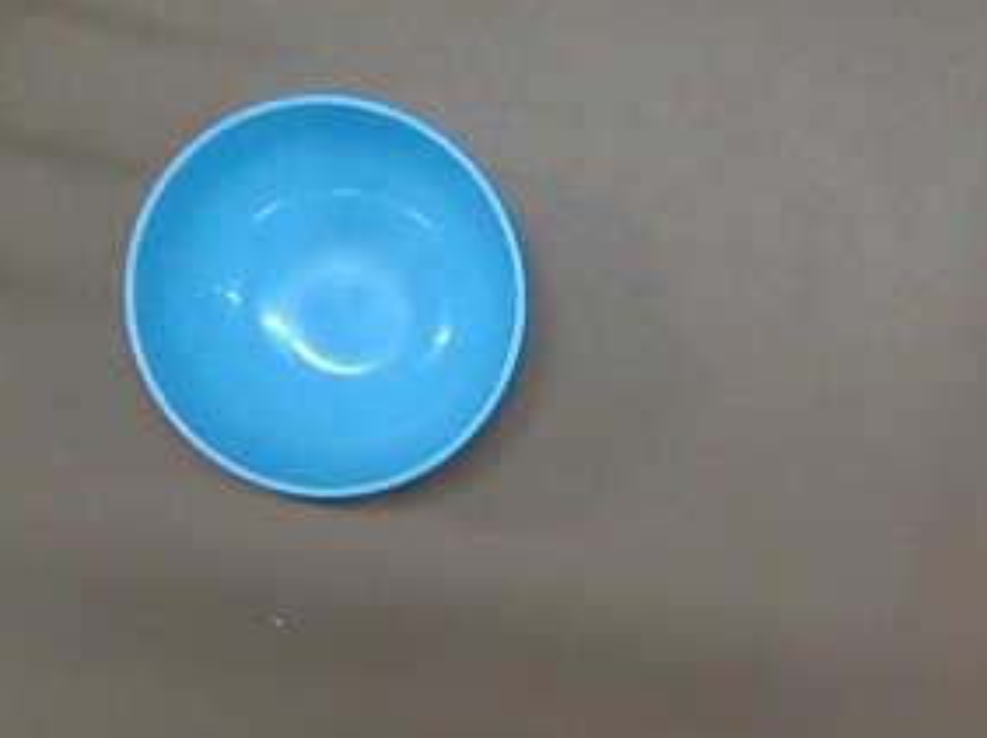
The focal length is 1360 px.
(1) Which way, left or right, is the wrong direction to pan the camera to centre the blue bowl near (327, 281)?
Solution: right
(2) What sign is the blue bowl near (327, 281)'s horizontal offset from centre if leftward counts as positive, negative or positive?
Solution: positive
